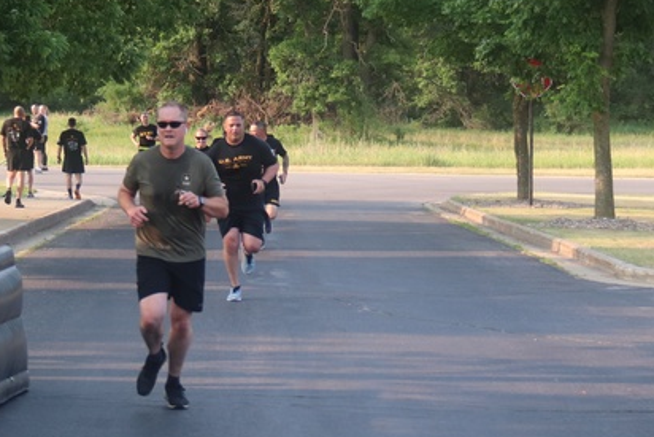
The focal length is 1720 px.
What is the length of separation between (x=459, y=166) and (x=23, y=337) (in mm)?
45633

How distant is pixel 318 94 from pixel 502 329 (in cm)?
5704

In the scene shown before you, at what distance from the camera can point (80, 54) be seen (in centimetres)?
3396

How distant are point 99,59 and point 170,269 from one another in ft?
83.3

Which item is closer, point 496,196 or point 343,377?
point 343,377

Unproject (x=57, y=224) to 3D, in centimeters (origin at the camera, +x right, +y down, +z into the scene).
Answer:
(-462, 11, 2945)

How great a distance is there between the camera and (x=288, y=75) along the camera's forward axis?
72.9m

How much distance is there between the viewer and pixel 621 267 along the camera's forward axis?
20771mm

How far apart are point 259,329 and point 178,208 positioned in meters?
4.04

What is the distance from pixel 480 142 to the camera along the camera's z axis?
2641 inches

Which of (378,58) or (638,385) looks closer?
(638,385)

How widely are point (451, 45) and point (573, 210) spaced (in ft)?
18.1

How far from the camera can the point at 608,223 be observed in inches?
1112

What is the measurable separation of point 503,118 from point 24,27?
2115 inches

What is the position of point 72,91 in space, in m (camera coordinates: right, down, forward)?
(-5.86, -2.92, 39.28)

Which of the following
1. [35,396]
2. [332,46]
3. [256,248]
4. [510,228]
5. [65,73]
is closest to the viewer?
[35,396]

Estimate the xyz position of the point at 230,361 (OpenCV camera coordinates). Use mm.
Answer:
(-725, 1074, 13003)

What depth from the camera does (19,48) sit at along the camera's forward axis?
25864 millimetres

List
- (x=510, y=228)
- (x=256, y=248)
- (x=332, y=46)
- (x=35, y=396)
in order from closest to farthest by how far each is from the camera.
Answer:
(x=35, y=396), (x=256, y=248), (x=510, y=228), (x=332, y=46)

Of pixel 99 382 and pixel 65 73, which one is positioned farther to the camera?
pixel 65 73

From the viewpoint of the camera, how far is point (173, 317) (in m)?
11.0

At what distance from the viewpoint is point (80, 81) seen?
36.2 metres

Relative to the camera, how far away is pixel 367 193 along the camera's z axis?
4172 centimetres
